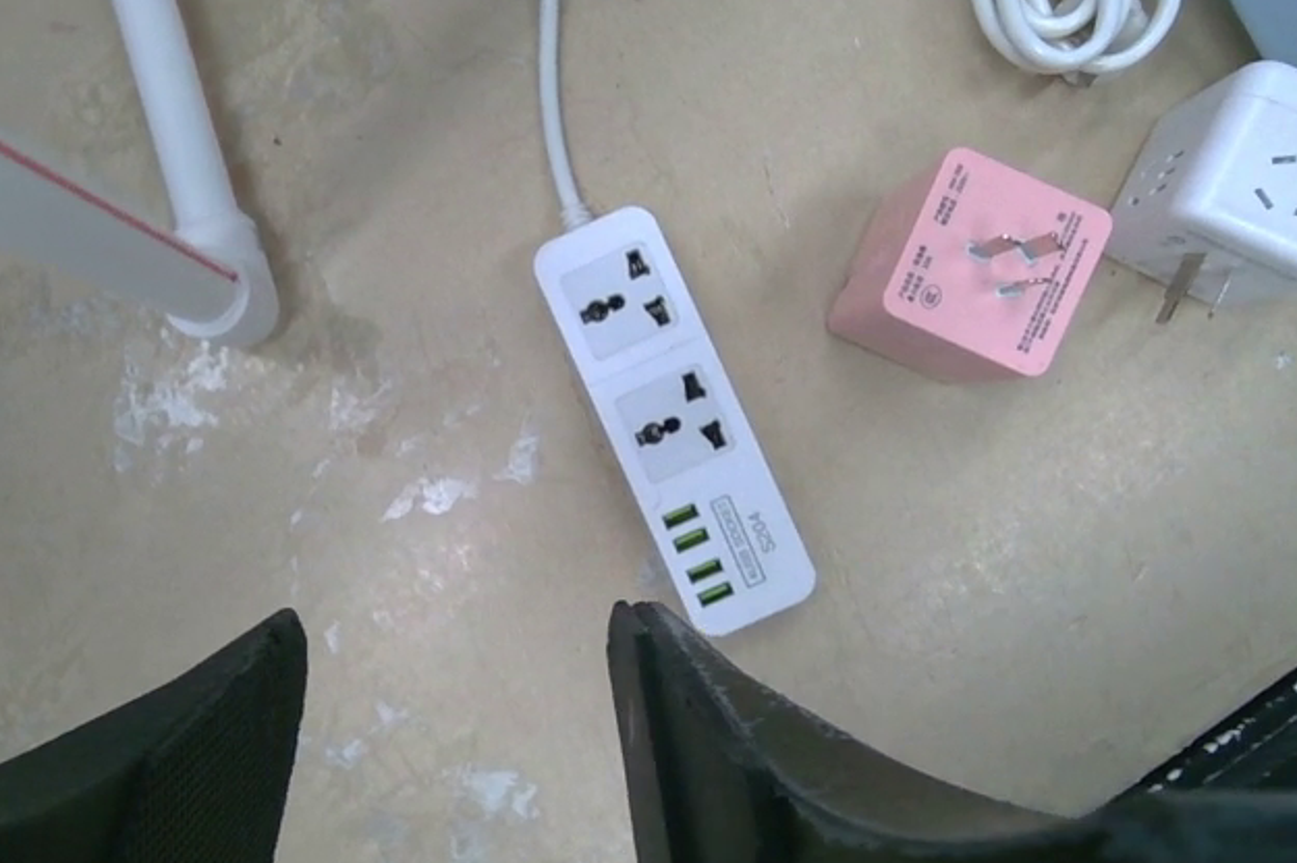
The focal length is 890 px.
Question: After flipping this image so left swaps with right, is the plug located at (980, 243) on the left or right?
(A) left
(B) right
Answer: A

Question: If the white power strip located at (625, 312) got shoved away from the plug, would it move to the right from the camera's view?
(A) no
(B) yes
Answer: A

